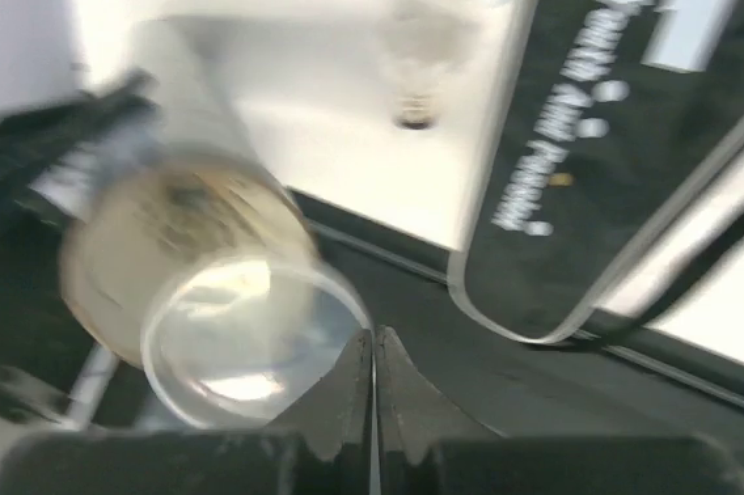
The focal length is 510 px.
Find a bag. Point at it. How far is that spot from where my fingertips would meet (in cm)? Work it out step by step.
Where the fingertips would meet: pixel (372, 339), depth ≈ 14.9 cm
Bag: pixel (656, 68), depth ≈ 30.0 cm
Ahead = object depth − fingertip depth = 30.0 − 14.9 = 15.1 cm
Right of the fingertips ≈ 16.7 cm
Down from the fingertips ≈ -14.2 cm
Distance = √(ahead² + right² + down²) = √(15.1² + 16.7² + (-14.2)²) = 26.6 cm
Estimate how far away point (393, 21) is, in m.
0.37
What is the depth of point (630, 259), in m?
0.35
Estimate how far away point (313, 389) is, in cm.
9.7
